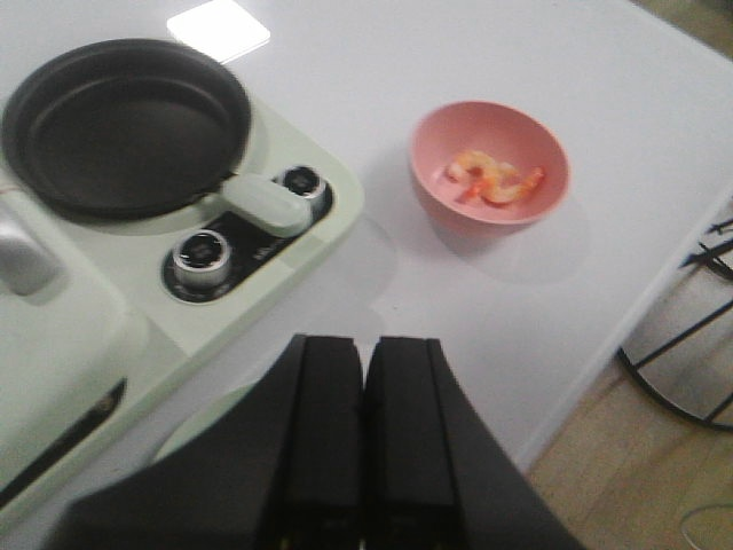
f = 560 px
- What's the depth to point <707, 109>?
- ~63.2 cm
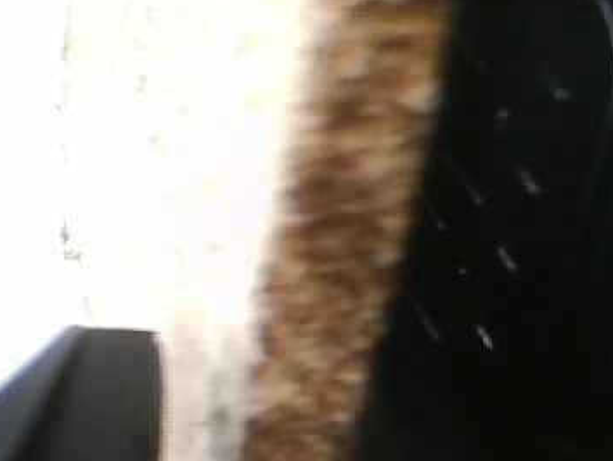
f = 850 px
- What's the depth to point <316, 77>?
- ~8.0 cm
